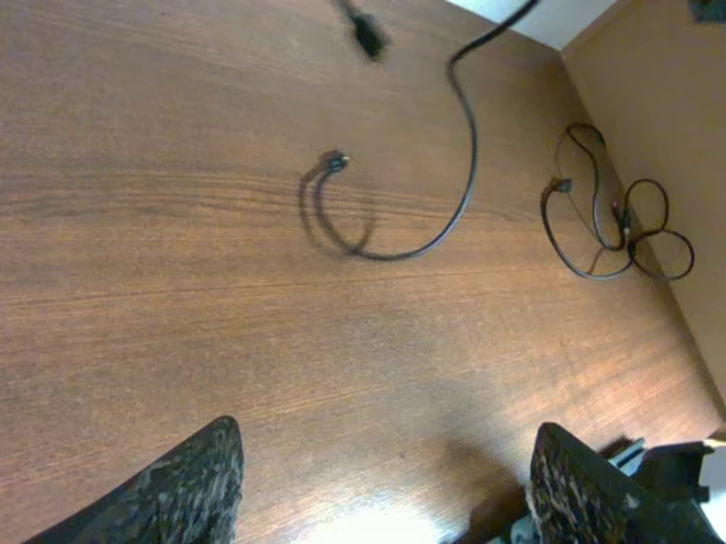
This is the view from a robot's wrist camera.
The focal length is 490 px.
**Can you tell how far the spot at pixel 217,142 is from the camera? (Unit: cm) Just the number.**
44.8

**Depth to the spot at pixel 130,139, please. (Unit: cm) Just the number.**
40.3

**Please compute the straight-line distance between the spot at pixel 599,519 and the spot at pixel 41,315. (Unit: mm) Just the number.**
348

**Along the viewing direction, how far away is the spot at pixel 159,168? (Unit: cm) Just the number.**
40.7

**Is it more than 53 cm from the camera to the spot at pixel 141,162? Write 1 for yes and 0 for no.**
0

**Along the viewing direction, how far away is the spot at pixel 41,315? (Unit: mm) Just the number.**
323

